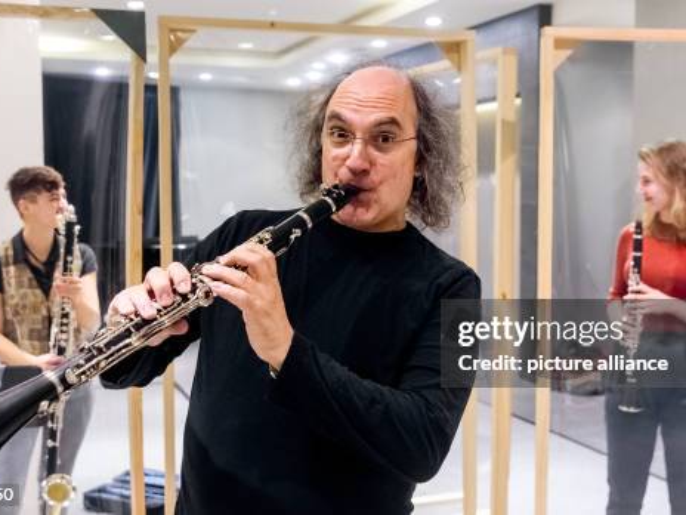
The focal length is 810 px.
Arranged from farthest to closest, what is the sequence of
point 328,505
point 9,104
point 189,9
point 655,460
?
point 189,9, point 655,460, point 9,104, point 328,505

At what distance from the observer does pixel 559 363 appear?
2.58 metres

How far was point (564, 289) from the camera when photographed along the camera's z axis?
2761mm

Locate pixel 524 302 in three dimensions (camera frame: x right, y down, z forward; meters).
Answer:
(0.60, 0.15, 2.65)

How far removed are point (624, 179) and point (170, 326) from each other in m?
1.96

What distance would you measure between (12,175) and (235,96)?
2.47ft

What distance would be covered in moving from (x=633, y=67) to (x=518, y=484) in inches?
80.2

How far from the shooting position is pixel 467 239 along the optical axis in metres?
2.80

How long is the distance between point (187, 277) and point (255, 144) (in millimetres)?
1566

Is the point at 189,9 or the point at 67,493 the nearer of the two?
the point at 67,493

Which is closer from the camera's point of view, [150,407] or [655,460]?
[655,460]

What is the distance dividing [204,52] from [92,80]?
1.44 ft

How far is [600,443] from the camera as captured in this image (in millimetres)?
3661

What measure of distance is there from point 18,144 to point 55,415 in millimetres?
845

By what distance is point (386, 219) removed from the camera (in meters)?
1.44

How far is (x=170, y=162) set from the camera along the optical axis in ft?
8.44

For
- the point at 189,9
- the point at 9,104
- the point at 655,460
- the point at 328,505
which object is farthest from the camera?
the point at 189,9

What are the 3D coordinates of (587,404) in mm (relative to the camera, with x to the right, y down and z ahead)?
(909, 546, 2986)

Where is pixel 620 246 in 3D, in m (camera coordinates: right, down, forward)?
(0.95, -0.04, 2.75)

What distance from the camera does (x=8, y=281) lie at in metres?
2.50

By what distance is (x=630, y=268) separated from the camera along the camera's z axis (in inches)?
106

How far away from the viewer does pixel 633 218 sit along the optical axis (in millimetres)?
2711
